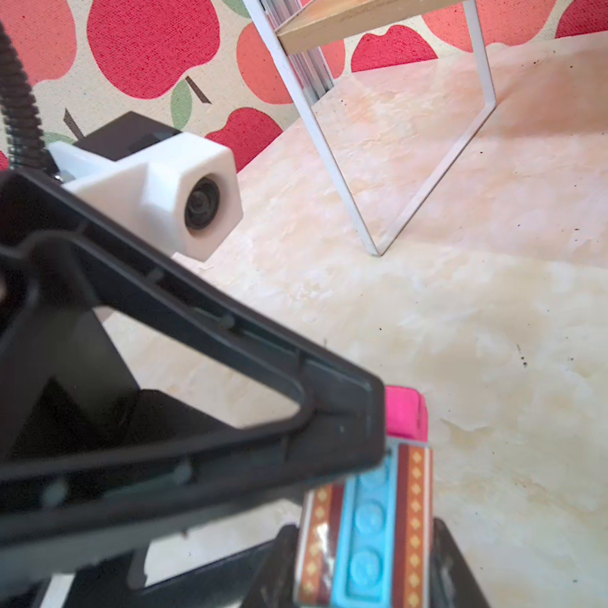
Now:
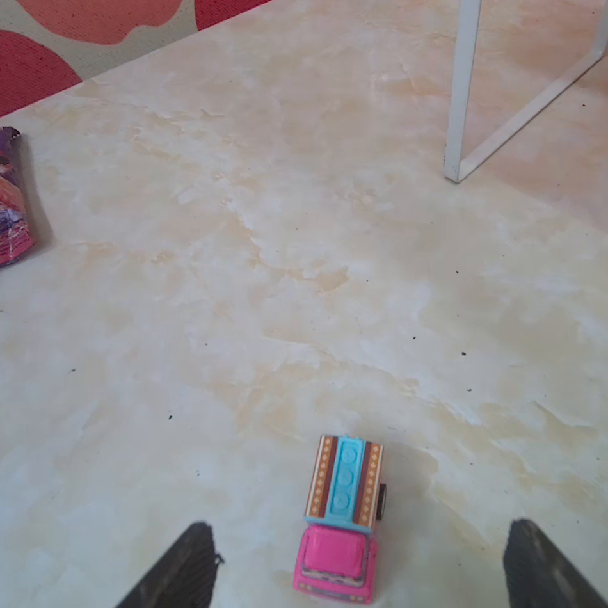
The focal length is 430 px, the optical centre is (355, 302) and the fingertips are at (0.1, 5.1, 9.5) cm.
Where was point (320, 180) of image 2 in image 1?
[279, 290]
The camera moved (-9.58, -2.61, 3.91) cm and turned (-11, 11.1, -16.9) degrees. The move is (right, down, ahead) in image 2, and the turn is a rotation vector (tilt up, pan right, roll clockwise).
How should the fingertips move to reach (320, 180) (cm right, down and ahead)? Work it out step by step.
In image 1: (279, 290)
Lens distortion: small
Corrected for the turn = (279, 290) rotated by (11, -11.1, 16.9) degrees = (206, 167)
Disparity in x = 206 - 320 = -114 px
Pixels from centre = 206 - 355 = -149 px
Depth = (focal length · move right - pixels from centre · move ahead) / disparity = (430 · (-9.58) - (-149) · 3.91) / (-114) = (-4119.4 - (-582.59)) / (-114) = -3536.81 / (-114) = 31.0 cm
Right of the camera ≈ -2.5 cm
Down from the camera ≈ -8.3 cm
From the fingertips = (right, down, depth) - fingertips = (-2.5, -8.3, 31.0) - (0.1, 5.1, 9.5) = (-2.6, -13.4, 21.5) cm
Would closing now pinch that exact spot? no
